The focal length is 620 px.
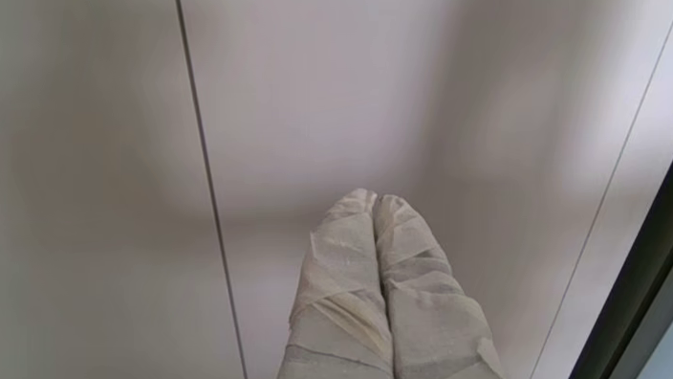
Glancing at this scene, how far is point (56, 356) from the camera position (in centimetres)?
84.3

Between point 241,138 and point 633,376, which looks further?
point 633,376

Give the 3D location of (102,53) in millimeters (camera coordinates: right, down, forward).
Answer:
(-214, -123, 576)

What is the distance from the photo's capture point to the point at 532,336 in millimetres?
944

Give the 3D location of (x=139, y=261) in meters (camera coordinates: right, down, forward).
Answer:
(-0.241, 0.086, 0.748)

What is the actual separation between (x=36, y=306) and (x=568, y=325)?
0.741 m

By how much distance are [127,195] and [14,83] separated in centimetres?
16.0

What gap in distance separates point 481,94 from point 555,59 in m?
0.076

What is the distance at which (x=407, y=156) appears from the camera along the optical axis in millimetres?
693

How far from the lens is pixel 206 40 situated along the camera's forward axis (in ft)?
1.904

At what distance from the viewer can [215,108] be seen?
0.627 meters

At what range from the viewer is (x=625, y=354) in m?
0.918

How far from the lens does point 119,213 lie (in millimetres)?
698

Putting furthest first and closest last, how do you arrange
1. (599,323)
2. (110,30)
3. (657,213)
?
1. (599,323)
2. (657,213)
3. (110,30)

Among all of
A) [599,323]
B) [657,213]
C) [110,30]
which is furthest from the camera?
[599,323]

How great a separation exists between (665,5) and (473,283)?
0.394m

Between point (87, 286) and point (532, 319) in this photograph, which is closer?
point (87, 286)

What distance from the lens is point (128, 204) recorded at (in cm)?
69.1

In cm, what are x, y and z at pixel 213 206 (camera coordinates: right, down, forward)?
(-14.1, 1.9, 70.6)

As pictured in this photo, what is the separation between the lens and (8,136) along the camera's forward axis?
2.026ft

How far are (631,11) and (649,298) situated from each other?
422mm

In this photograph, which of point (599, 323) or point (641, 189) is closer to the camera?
point (641, 189)

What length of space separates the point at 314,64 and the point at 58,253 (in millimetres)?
375
